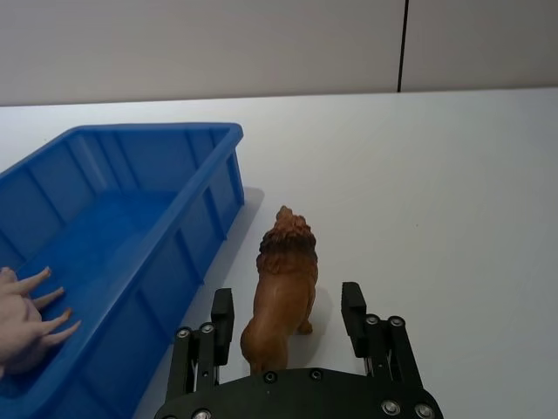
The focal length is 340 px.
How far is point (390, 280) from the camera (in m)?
0.23
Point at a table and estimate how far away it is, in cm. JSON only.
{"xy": [436, 175], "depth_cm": 32.3}
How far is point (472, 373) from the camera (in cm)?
18.0
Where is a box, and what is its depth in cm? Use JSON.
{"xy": [187, 188], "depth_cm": 22.1}
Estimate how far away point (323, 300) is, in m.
0.23
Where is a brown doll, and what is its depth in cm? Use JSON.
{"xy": [286, 249], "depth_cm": 17.8}
